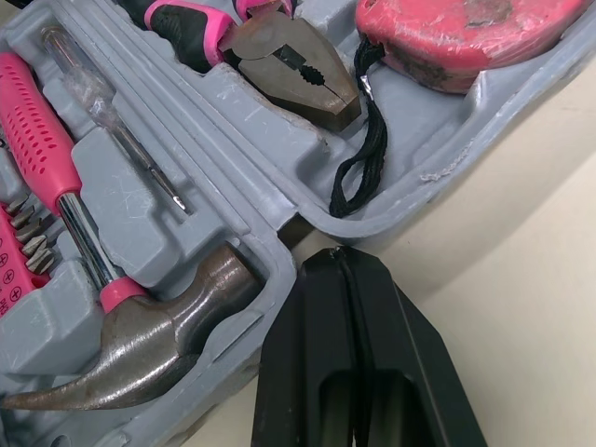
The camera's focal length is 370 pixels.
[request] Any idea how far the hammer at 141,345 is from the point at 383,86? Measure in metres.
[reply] The distance is about 0.102 m.
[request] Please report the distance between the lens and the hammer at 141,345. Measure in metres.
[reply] 0.096 m from the camera.
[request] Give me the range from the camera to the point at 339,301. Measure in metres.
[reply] 0.072 m from the camera.
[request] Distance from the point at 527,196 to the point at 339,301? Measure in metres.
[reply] The distance is about 0.059 m.
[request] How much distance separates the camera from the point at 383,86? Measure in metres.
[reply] Roughly 0.114 m.
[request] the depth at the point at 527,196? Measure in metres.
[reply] Close to 0.093 m.
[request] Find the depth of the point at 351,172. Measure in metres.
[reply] It's about 0.103 m away.
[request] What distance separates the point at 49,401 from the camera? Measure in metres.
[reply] Roughly 0.096 m from the viewpoint.
